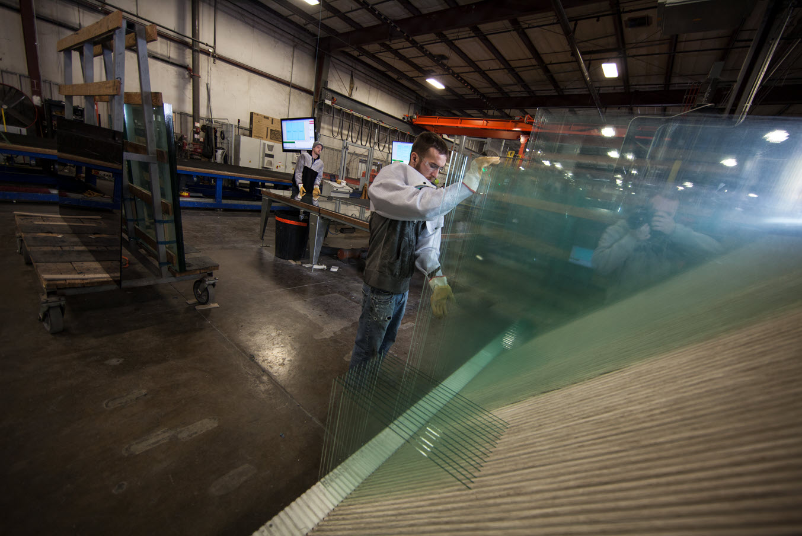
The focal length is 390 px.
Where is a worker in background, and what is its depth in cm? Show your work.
Position in the image: (406, 240)
Opposite edges: (365, 363), (442, 139)
Apparent span = √((442 - 365)² + (363 - 139)²) = 237 px
Physical span ≈ 142.0 cm
Distance from the camera = focal length · physical span / apparent span = 390 · 142.0 / 237 = 233.7 cm
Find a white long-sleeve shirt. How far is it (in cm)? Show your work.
Position in the image: (418, 206)
Opposite edges: (397, 165), (445, 283)
Apparent span = √((445 - 397)² + (283 - 165)²) = 127 px
Physical span ≈ 71.5 cm
Distance from the camera = focal length · physical span / apparent span = 390 · 71.5 / 127 = 219.6 cm
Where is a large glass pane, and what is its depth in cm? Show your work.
Position in the image: (163, 181)
Opposite edges: (140, 105), (175, 270)
Apparent span = √((175 - 140)² + (270 - 105)²) = 169 px
Physical span ≈ 143.1 cm
Distance from the camera = focal length · physical span / apparent span = 390 · 143.1 / 169 = 330.2 cm
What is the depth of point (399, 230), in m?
2.306
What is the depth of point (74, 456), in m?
2.026
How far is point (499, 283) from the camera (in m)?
2.099
